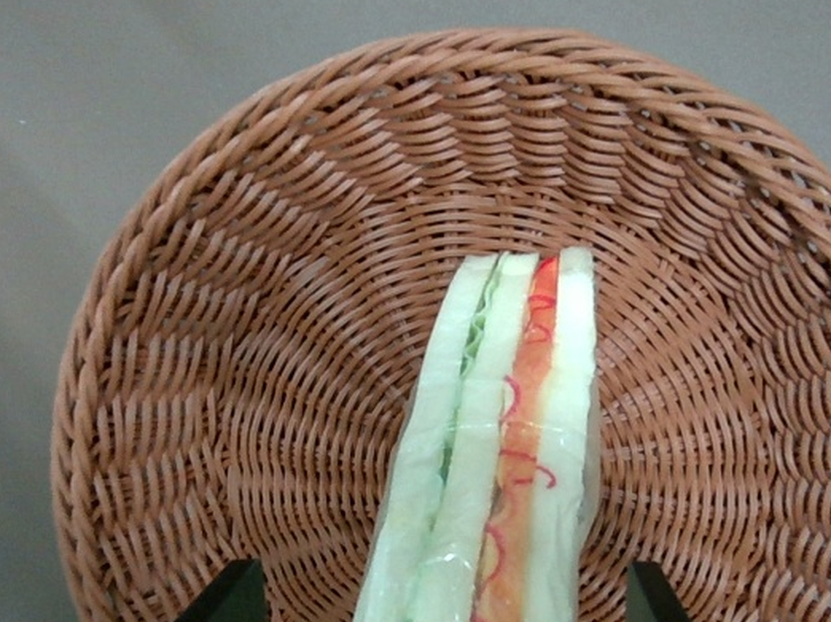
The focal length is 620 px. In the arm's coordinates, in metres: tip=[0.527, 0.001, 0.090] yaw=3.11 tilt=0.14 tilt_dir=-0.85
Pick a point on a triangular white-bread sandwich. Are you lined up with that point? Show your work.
Triangular white-bread sandwich: pixel (491, 508)
Going straight down, the gripper lands at: (450, 570)
Gap right in the image ≈ 0.012 m
Gap up in the image ≈ 0.020 m
Image right, in the arm's axes = (cos(yaw), sin(yaw)) = (cos(3.11), sin(3.11)) = (-1.000, 0.032)
Image up, in the arm's axes = (-sin(yaw), cos(yaw)) = (-0.032, -1.000)
Move = gap right · image right + gap up · image up = 0.012 · (-1.000, 0.032) + 0.020 · (-0.032, -1.000) = (-0.013, -0.020) m
New position = tip + move = (0.527, 0.001) + (-0.013, -0.020) = (0.514, -0.019) m
Distance to move = √((-0.013)² + (-0.020)²) = 0.024 m
Lined up (within 0.02 m)? 0.024 ≥ 0.02, so no
